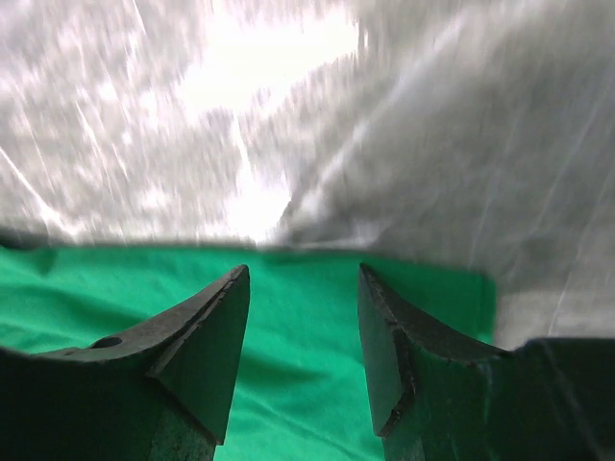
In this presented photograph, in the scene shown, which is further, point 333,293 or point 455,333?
point 333,293

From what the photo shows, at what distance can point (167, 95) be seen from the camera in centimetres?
14.4

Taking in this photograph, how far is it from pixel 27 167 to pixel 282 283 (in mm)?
146

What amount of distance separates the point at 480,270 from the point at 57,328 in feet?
0.783

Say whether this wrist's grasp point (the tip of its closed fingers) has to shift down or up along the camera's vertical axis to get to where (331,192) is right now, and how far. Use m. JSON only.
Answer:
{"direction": "up", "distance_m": 0.032}

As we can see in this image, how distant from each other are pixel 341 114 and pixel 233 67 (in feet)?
0.136

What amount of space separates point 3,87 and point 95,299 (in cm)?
11.4

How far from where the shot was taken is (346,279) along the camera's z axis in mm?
158

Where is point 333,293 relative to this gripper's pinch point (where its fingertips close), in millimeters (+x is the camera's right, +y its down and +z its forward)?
(13, 9, 13)

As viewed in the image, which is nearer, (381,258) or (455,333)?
(455,333)

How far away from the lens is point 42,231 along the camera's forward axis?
8.42 inches

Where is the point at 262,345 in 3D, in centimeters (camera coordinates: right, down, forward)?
(-2.7, 5.9, 19.0)

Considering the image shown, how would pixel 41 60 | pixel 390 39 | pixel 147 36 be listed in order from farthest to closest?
pixel 41 60
pixel 147 36
pixel 390 39

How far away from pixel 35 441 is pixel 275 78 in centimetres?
11.5

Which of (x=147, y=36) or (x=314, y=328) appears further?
(x=314, y=328)

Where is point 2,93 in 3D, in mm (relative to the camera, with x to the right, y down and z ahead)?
(-144, -62, 172)

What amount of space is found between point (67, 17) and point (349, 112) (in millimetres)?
114

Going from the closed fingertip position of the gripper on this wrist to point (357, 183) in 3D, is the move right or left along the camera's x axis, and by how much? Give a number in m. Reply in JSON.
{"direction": "right", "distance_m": 0.021}

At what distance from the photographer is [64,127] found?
0.554ft

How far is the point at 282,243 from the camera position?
161 millimetres

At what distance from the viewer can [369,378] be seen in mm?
117

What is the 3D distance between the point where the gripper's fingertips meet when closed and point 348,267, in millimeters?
20

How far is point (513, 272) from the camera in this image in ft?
0.437

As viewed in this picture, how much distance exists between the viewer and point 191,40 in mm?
130

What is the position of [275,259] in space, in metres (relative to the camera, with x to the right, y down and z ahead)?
(-0.018, 0.014, 0.167)

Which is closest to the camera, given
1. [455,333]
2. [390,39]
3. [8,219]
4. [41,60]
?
[455,333]

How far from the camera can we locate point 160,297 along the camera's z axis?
7.66 inches
